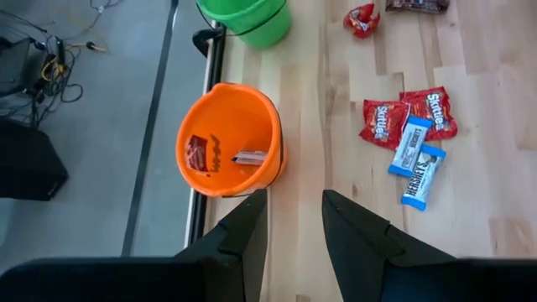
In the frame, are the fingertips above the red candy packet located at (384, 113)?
No.
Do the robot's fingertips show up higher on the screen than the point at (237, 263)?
Yes.
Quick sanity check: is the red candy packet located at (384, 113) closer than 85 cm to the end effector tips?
Yes.
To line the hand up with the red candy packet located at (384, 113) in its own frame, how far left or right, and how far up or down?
16.9 cm to the right, then 3.2 cm down.
